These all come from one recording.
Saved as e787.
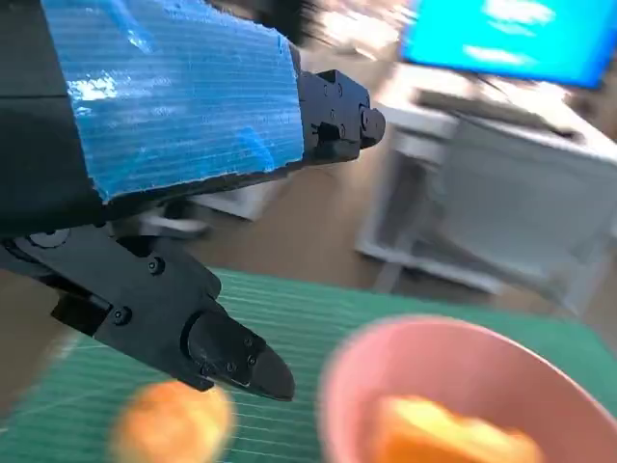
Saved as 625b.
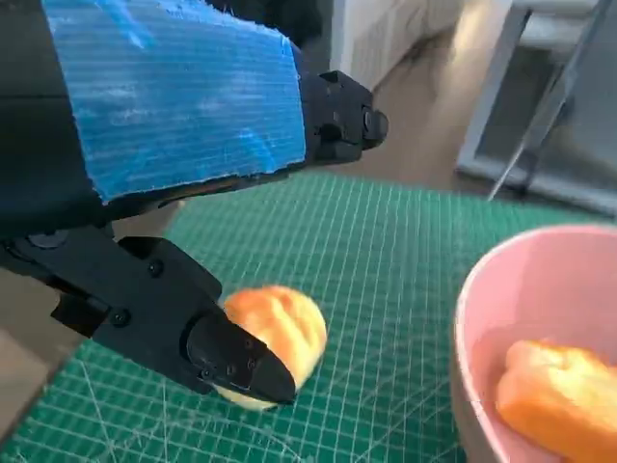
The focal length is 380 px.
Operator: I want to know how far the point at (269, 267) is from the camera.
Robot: 12.6 in
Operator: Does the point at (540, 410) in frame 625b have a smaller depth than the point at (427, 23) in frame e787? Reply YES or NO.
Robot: YES
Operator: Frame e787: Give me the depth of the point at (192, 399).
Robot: 10.6 in
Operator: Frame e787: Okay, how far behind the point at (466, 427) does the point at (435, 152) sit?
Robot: 38.3 in
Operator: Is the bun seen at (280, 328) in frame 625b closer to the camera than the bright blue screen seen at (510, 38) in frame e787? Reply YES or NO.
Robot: YES
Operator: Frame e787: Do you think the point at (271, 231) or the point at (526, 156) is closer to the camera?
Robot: The point at (526, 156)
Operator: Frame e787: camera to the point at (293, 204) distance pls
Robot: 83.9 in
